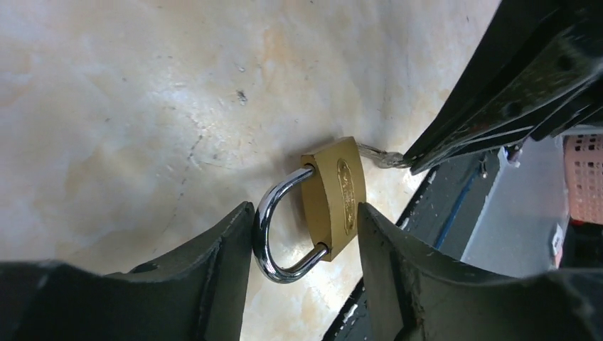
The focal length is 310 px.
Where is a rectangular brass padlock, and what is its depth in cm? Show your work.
Pixel: (333, 191)
Opposite edges: (328, 144), (341, 250)
Apparent size = sqrt((341 - 328)^2 + (250 - 144)^2) = 107 px
Physical size: about 6.3 cm
Distance from the camera = focal length * physical size / apparent size = 310 * 6.3 / 107 = 18.3 cm
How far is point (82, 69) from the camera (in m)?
0.118
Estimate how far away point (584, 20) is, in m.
0.124
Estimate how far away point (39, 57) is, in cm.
10.9
